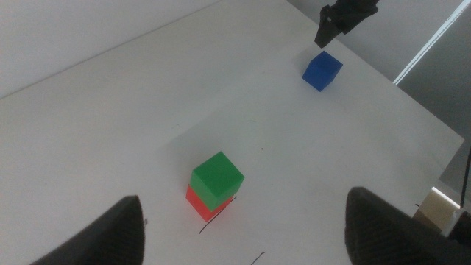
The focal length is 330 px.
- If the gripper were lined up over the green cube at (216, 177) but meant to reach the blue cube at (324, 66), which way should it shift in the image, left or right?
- Right
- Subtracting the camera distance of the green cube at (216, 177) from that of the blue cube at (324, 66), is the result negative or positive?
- Positive
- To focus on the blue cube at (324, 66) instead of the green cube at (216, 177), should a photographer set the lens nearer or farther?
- Farther
